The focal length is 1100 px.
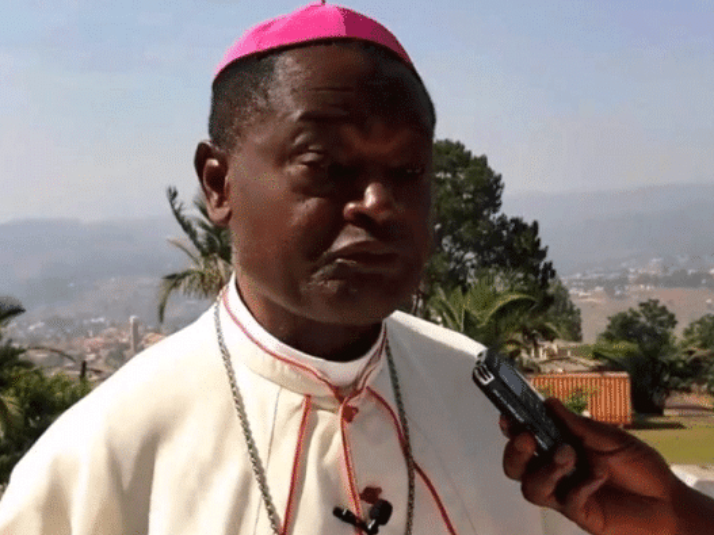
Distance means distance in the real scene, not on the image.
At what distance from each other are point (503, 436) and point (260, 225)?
29.6 inches

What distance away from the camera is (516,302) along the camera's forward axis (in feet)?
66.7

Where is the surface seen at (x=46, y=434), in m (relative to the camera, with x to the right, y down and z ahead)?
(-0.59, 0.32, 2.11)

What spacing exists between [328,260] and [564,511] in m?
0.69

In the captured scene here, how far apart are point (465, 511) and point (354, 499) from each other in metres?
0.28

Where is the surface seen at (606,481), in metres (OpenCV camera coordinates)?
(0.50, 0.43, 2.20)

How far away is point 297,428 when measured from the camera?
206cm

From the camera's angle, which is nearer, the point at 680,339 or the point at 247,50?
the point at 247,50

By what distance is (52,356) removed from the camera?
99.2 ft

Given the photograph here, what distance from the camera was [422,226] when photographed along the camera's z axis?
198 cm

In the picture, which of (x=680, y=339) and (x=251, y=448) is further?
(x=680, y=339)

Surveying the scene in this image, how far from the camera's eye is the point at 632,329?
72406mm

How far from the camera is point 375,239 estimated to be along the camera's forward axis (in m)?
1.87

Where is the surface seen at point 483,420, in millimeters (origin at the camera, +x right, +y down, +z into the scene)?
(269, 327, 2356)

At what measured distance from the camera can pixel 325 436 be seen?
208 centimetres

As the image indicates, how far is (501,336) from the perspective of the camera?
19.6 m

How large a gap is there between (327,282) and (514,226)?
66.3 m

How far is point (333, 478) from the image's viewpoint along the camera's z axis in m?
2.04

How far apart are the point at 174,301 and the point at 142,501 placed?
22.7 metres

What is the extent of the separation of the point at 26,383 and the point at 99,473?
24811 mm
